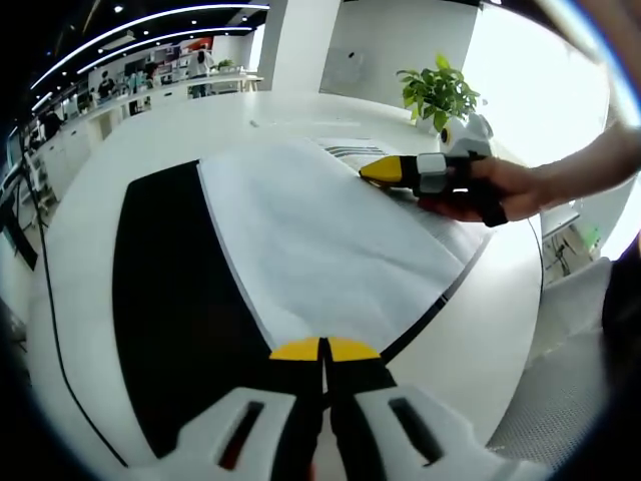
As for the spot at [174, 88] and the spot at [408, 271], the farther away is the spot at [174, 88].
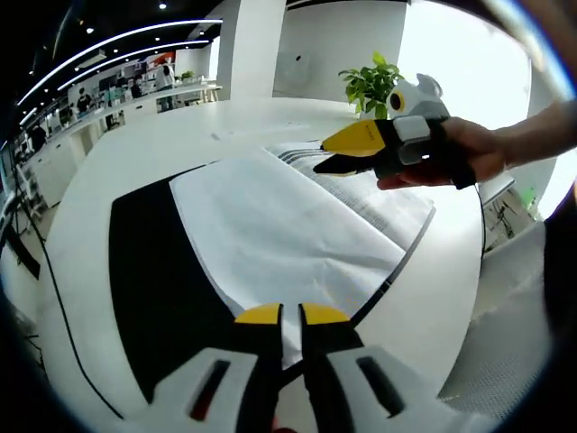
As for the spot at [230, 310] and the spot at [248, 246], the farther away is the spot at [248, 246].
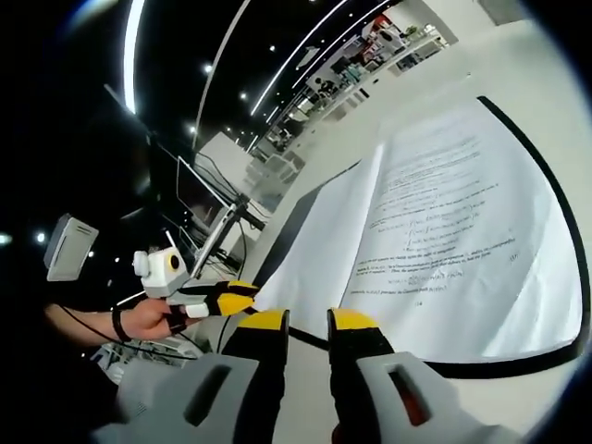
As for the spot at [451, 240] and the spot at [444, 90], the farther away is the spot at [444, 90].
